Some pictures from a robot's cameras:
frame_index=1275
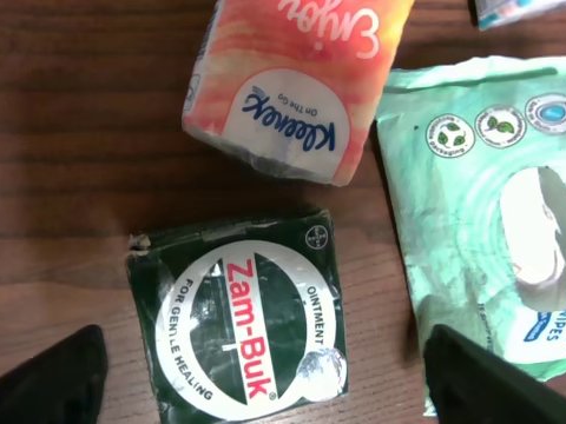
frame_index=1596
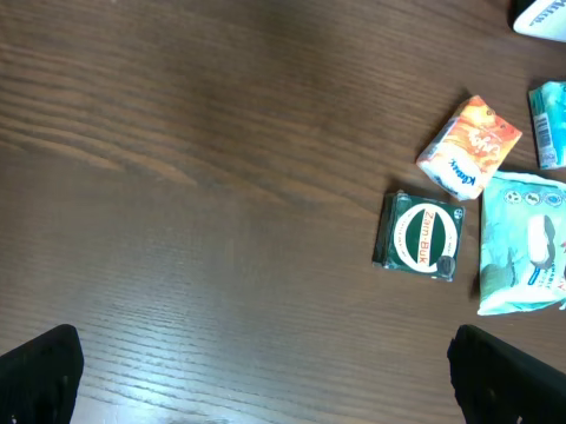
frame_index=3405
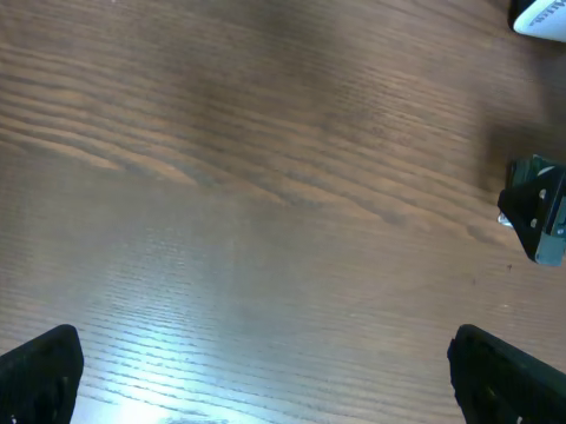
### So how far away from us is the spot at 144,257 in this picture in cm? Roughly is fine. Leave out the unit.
30

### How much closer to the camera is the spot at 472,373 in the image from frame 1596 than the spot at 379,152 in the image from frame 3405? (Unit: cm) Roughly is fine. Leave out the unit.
25

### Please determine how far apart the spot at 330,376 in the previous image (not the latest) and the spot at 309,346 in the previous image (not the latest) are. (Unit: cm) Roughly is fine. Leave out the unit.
3

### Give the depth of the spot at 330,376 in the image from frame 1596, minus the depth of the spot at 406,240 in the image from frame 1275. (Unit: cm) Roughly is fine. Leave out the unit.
18

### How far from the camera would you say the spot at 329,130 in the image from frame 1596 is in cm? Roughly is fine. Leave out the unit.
33

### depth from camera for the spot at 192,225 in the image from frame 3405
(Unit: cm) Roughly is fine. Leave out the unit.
31

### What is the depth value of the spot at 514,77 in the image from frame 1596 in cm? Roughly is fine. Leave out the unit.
37

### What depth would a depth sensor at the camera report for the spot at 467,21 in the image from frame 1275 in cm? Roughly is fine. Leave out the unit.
15

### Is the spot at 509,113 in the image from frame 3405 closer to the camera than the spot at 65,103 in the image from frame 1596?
nope

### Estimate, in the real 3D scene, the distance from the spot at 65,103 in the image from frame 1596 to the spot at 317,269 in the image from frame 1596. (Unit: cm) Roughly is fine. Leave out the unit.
25

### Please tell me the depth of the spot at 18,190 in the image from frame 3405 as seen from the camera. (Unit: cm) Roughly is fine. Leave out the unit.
28

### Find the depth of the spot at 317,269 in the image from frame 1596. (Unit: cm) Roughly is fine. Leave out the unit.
33

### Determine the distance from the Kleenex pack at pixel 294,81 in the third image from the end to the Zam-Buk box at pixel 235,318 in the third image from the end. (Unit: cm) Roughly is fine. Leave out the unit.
7

